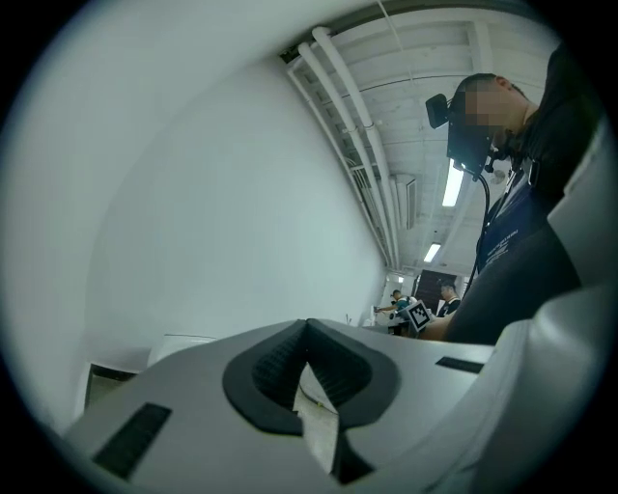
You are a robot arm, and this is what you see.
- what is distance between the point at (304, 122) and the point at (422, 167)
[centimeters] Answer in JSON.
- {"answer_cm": 234.5}
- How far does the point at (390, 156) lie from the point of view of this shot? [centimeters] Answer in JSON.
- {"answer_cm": 232.7}
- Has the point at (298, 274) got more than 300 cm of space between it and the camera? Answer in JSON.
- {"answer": false}
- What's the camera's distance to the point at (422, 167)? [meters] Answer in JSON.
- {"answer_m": 2.194}
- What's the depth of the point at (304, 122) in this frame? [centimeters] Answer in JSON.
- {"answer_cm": 166.1}
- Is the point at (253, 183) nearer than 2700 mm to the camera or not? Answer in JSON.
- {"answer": true}
